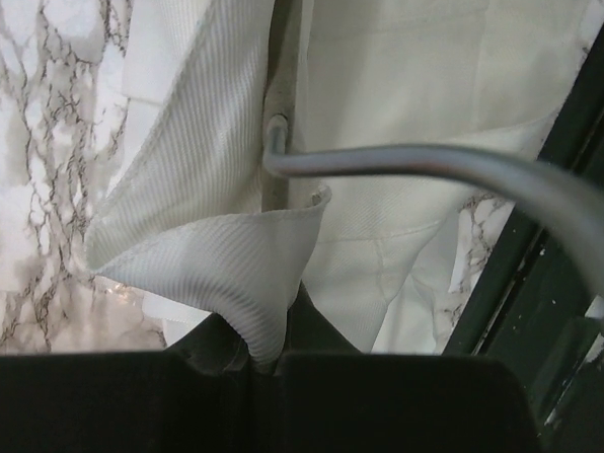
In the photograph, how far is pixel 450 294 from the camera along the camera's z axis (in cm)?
28.3

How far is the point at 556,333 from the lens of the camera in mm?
280

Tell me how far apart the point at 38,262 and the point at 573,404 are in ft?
1.386

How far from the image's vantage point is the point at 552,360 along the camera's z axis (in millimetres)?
283

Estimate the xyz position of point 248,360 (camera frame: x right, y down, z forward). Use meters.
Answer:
(-0.010, 0.025, 0.074)

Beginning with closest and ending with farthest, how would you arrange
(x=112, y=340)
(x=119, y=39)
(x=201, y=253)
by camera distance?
(x=201, y=253) → (x=119, y=39) → (x=112, y=340)

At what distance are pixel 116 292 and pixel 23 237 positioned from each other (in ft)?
0.283

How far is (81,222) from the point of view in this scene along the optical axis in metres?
0.302

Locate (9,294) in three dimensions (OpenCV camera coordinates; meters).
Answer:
(-0.243, 0.056, 0.321)

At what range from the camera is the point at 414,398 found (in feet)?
0.100

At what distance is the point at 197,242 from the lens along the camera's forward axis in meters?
0.074

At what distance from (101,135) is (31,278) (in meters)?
0.134

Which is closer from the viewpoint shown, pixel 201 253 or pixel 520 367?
pixel 201 253

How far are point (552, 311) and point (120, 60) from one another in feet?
1.154

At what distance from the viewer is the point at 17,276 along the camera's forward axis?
31.7 cm

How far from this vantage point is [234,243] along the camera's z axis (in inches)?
3.00

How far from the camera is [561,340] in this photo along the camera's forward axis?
28.0 cm

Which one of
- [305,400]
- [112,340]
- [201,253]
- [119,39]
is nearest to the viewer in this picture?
[305,400]

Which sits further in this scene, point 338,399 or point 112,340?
point 112,340

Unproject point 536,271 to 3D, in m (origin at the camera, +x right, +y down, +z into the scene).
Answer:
(0.163, 0.031, 0.276)

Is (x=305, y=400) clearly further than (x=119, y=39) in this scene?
No

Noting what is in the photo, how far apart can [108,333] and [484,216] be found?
30.1 cm

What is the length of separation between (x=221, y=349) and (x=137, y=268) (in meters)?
0.023
